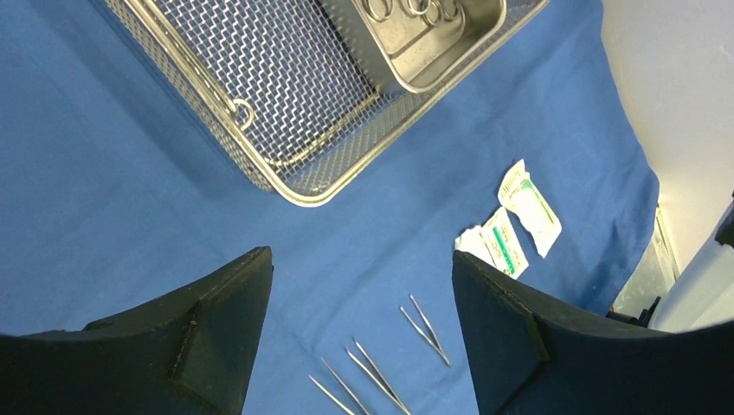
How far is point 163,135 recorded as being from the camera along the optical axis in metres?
0.246

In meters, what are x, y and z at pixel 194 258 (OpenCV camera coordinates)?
(-0.120, 0.034, 0.260)

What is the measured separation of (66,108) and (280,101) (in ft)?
0.435

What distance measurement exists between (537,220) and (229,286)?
437 mm

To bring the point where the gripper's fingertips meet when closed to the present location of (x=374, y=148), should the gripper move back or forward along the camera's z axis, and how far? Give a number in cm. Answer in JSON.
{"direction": "forward", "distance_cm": 10.9}

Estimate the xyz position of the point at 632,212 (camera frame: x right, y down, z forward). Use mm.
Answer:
(429, 4, 598)

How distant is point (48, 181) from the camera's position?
0.215 metres

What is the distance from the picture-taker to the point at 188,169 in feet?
0.837

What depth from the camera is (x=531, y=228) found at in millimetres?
458

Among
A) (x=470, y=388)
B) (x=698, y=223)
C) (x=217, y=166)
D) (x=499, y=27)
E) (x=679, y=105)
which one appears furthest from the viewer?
(x=698, y=223)

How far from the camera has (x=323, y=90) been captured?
0.304m

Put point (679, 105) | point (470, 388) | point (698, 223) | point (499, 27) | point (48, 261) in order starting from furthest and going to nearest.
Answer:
point (698, 223) > point (679, 105) > point (470, 388) > point (499, 27) > point (48, 261)

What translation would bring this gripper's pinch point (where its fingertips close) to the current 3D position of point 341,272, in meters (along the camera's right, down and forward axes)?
(-0.019, 0.037, 0.174)

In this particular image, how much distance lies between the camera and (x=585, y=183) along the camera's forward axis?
53.6 cm

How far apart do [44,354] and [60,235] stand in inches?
8.80

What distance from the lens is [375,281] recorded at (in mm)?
344

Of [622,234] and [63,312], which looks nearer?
[63,312]

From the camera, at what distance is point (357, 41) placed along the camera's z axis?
11.58 inches

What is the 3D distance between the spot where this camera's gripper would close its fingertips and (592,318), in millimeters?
86

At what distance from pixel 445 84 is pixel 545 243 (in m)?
0.283

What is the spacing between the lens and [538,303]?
0.088 m

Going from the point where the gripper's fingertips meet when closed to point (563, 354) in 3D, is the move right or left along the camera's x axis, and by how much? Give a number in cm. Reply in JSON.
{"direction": "right", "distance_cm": 3.7}

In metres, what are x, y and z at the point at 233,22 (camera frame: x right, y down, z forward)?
(-0.095, -0.133, 0.264)

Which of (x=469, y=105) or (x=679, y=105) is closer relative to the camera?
(x=469, y=105)

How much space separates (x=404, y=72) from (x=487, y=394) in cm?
30.0

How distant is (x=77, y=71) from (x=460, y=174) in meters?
0.328

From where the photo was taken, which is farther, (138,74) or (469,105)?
(469,105)
